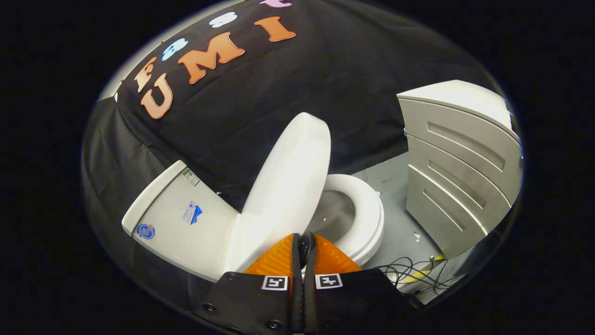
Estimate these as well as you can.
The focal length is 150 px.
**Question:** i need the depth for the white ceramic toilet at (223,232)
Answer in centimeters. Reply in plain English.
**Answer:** The depth of the white ceramic toilet at (223,232) is 46.4 cm.

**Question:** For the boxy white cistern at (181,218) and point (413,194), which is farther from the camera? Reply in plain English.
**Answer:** Comparing how far the boxy white cistern at (181,218) and point (413,194) are from the camera, the farther is point (413,194).

